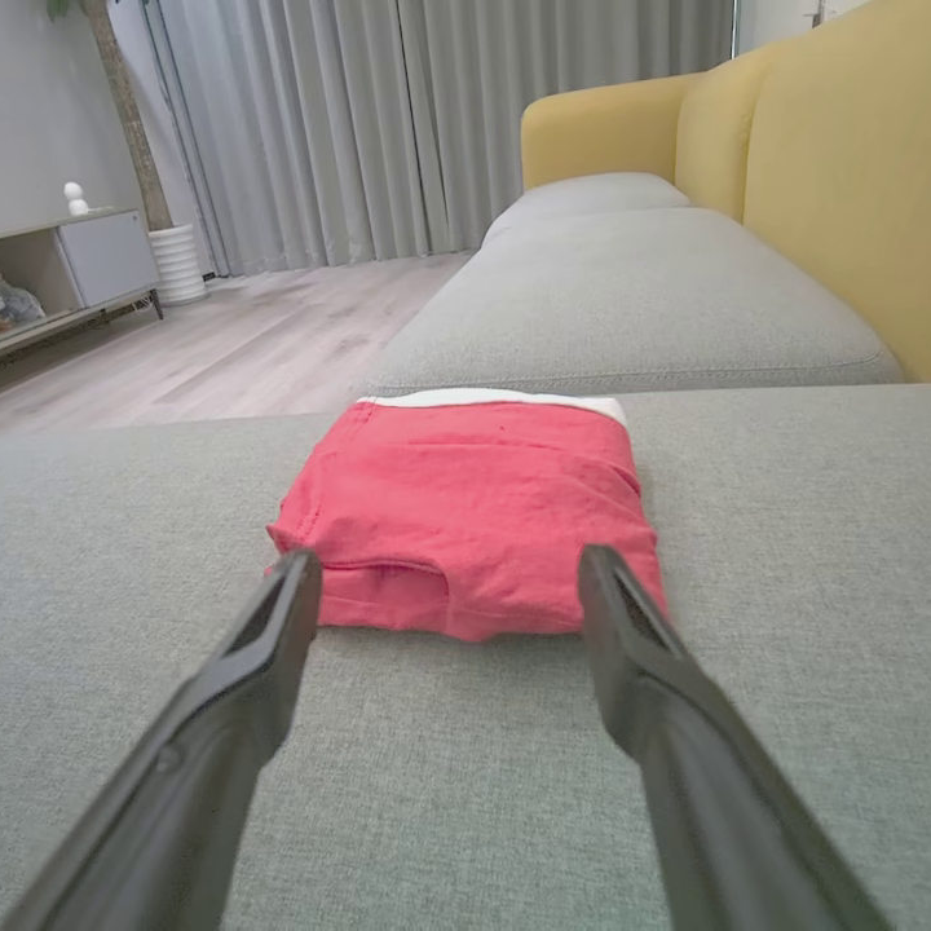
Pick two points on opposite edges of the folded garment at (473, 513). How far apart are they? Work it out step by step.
Physical size: about 15.6 cm
Endpoints: (269, 531), (640, 499)
Apparent size = sqrt((640 - 269)^2 + (531 - 499)^2) = 372 px
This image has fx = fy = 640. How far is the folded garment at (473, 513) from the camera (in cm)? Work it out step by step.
Distance = focal length * physical size / apparent size = 640 * 15.6 / 372 = 26.8 cm
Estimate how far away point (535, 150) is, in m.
2.55
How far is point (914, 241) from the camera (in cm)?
61.7
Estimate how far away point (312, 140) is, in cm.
341.7
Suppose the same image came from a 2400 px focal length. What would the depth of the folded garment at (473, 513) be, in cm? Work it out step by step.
Distance = focal length * physical size / apparent size = 2400 * 15.6 / 372 = 100.6 cm
